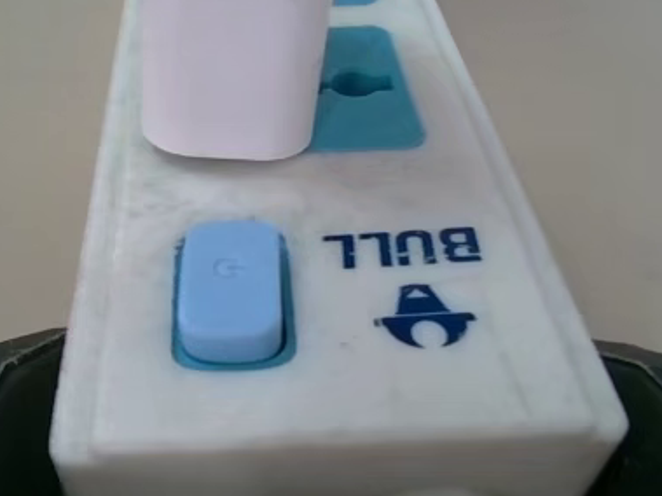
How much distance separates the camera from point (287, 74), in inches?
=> 3.2 in
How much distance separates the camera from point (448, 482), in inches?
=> 2.7 in
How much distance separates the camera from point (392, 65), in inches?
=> 4.2 in
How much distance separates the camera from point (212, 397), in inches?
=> 2.6 in
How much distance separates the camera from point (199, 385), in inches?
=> 2.6 in
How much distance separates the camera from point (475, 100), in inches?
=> 4.1 in
